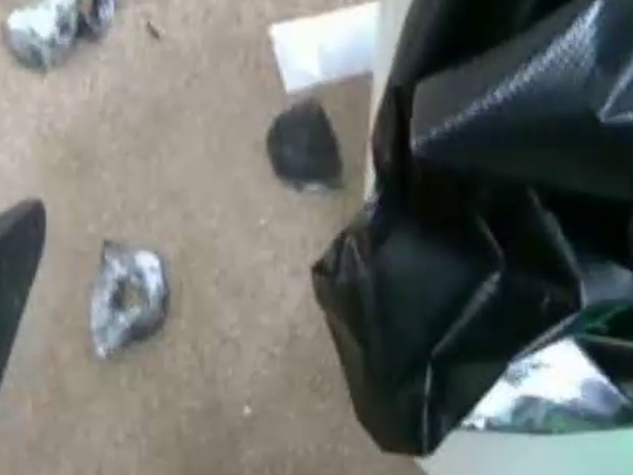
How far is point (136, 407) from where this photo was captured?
1.430ft

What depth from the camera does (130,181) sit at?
49.7 cm

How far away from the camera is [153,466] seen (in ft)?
1.388

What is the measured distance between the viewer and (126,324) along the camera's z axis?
451 mm

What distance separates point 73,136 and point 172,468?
20.1 centimetres

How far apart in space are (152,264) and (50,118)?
0.411 feet

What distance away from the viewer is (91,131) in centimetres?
51.0

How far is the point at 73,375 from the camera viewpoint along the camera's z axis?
0.440m

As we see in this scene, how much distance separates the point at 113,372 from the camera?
0.443 meters

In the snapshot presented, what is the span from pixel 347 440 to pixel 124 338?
0.148m

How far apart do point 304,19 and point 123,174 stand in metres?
0.173

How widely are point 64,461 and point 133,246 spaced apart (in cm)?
11.4

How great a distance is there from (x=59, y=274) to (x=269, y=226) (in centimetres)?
14.3

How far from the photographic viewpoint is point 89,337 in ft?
1.479

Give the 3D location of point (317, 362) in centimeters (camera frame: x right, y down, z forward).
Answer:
(0.0, 6.0, 45.8)

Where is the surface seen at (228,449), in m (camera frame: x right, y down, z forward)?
(-0.054, 0.097, 0.432)

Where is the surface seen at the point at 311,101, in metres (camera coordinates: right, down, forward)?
(-0.004, -0.077, 0.535)

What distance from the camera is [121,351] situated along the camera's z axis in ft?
1.469
